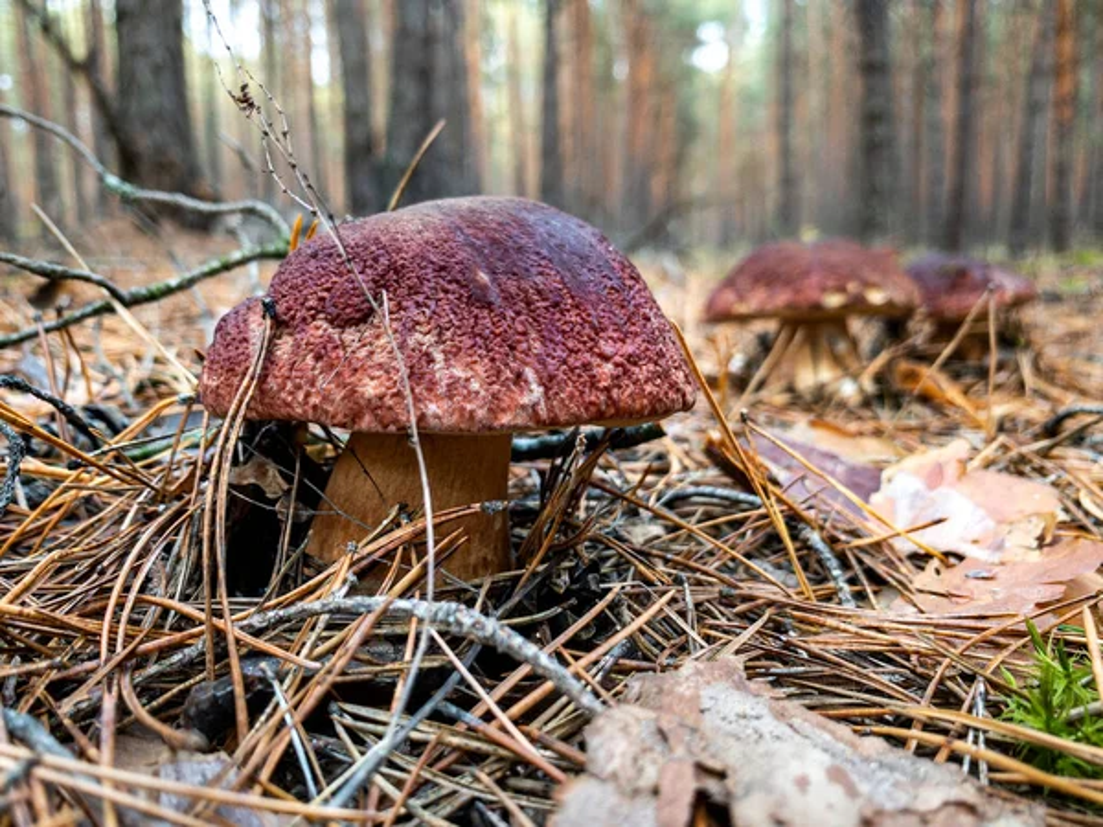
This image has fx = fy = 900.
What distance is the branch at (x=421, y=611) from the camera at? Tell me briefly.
Somewhere near 0.165 m.
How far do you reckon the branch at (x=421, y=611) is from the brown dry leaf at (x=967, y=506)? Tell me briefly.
roughly 0.178 m
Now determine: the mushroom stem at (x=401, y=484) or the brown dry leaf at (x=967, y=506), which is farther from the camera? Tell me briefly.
Looks like the brown dry leaf.
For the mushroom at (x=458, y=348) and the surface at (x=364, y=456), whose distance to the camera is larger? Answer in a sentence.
The surface at (x=364, y=456), it's more distant.
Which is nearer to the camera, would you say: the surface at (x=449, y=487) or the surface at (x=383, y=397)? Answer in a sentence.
Pretty sure it's the surface at (x=383, y=397).
